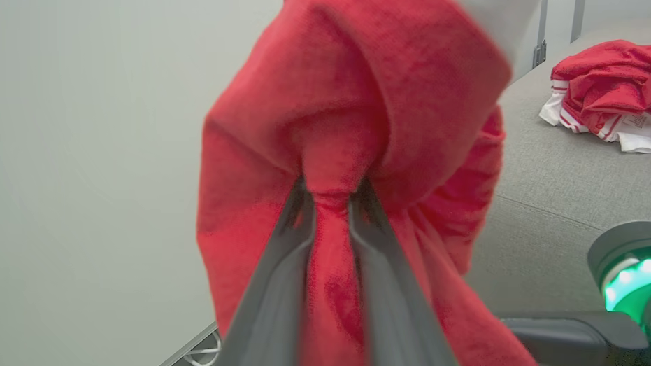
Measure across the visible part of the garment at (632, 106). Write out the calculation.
True size ≈ 13.4 cm
Endpoints: (627, 151), (639, 46)
Size in pixels = √((639 - 627)² + (151 - 46)²) = 106 px
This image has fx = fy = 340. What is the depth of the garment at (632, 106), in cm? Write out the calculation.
Depth = focal length · true size / size in pixels = 340 · 13.4 / 106 = 43.0 cm
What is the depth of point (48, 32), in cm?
39.7
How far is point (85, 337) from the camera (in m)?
0.513
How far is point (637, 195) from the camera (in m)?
0.371
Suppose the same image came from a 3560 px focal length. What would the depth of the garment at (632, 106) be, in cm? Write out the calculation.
Depth = focal length · true size / size in pixels = 3560 · 13.4 / 106 = 450.0 cm
